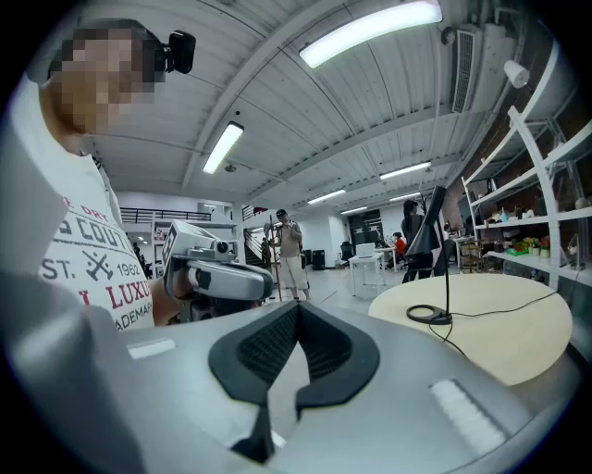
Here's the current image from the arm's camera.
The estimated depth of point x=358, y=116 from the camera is 165 centimeters.
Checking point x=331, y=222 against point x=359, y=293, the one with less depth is point x=359, y=293.
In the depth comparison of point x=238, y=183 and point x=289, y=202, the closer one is point x=238, y=183.
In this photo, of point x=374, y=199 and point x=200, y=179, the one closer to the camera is point x=200, y=179.
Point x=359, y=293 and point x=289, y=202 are 382 centimeters apart.
